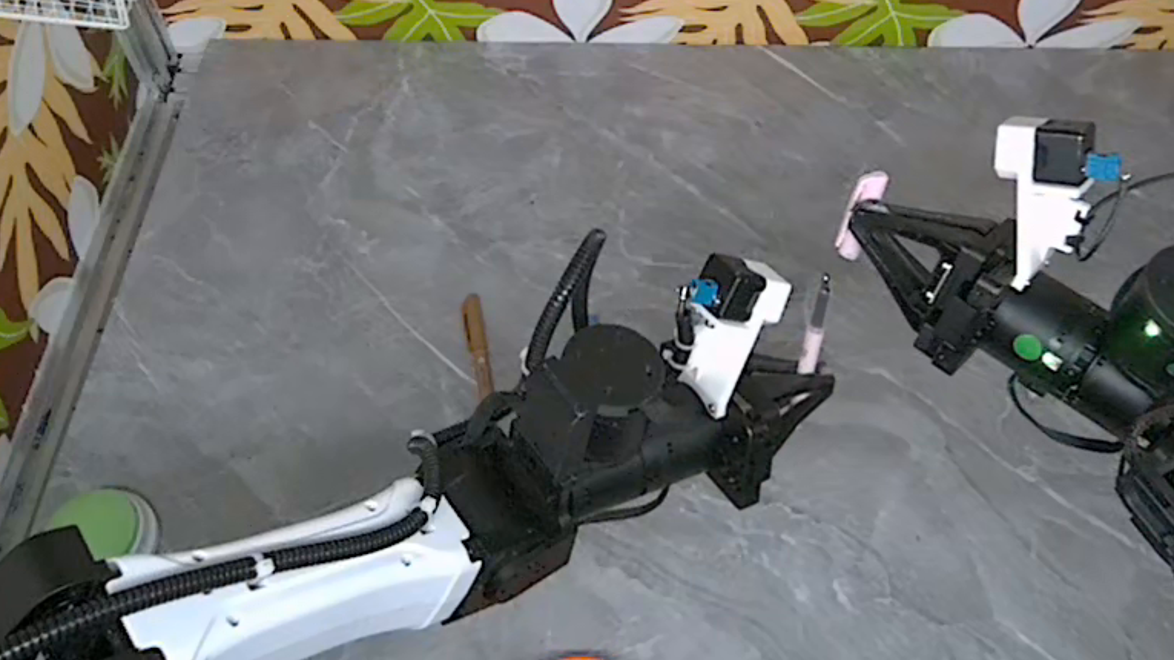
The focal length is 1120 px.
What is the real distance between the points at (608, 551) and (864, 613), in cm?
20.3
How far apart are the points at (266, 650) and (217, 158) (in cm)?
74.3
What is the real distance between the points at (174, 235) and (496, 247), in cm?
31.8
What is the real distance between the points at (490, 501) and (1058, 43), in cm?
90.3
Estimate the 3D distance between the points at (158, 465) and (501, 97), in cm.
50.0
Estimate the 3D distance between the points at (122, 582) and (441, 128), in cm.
75.3
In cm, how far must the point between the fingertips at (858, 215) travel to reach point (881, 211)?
1.4
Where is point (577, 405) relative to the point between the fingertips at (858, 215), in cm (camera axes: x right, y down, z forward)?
-16.6, 9.4, -11.0
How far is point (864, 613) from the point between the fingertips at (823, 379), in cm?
23.3
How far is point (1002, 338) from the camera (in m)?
0.625
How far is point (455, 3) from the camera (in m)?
1.214
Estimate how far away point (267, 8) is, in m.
1.223
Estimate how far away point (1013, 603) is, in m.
0.867
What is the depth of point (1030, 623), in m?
0.856
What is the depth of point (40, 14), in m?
0.835
